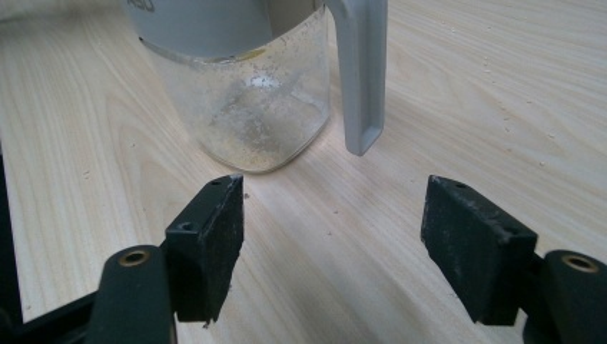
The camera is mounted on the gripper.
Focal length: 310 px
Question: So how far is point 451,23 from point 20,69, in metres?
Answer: I get 0.361 metres.

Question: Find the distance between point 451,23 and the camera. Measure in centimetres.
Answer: 24.5 centimetres, roughly.

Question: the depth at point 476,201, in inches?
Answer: Around 3.1 inches.

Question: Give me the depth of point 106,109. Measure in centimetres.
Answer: Point 106,109 sits about 21.5 centimetres away.

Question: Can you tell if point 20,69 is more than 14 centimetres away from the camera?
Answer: Yes.

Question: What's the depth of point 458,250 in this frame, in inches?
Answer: Approximately 3.2 inches.

